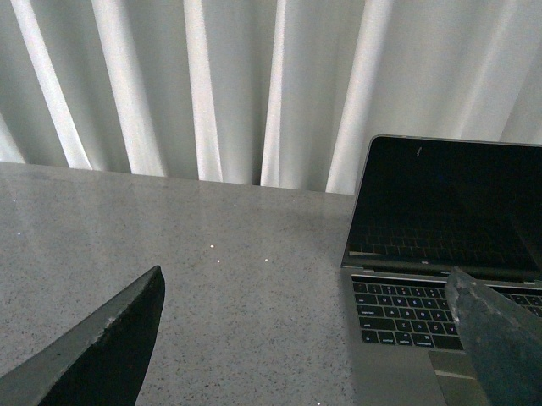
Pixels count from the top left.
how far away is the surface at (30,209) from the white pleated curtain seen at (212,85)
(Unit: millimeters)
Approximately 376 millimeters.
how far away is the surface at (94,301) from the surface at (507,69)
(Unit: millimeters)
Approximately 668 millimeters.
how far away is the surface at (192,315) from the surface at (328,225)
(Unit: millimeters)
Approximately 274 millimeters.
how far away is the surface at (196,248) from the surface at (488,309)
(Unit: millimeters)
Approximately 454 millimeters.
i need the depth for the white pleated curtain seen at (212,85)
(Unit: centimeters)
Approximately 55.4 centimeters.
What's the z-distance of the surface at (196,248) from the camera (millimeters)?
Approximately 503 millimeters.
